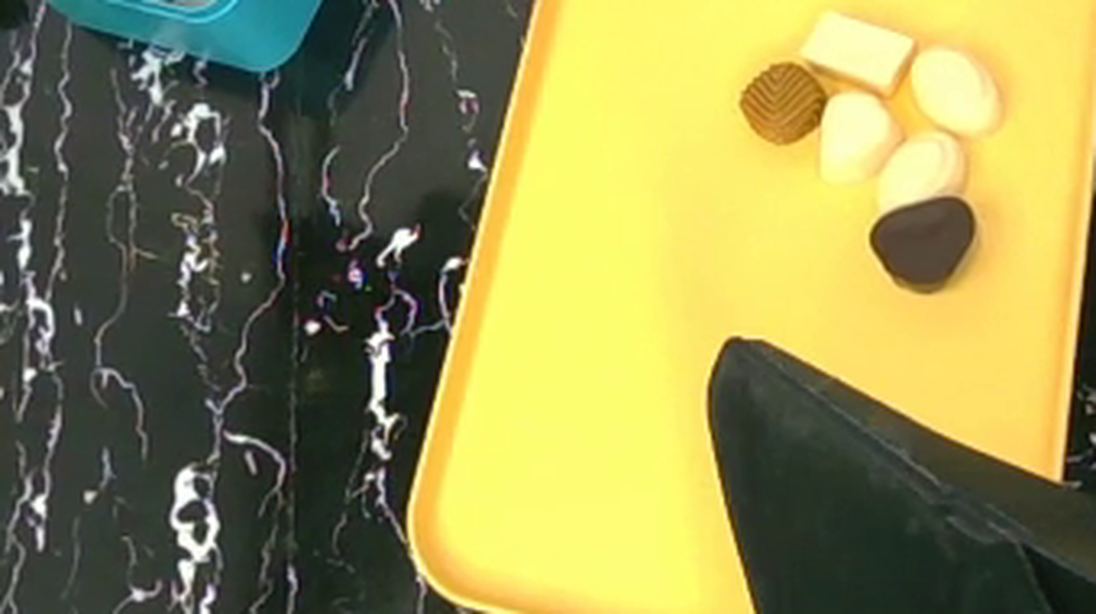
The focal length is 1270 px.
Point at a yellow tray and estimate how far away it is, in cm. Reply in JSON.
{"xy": [648, 234], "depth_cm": 49.7}
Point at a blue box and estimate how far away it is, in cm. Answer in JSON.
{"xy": [253, 24], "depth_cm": 61.1}
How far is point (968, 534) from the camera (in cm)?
8.6
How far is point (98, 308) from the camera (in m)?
0.636
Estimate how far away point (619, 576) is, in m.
0.452
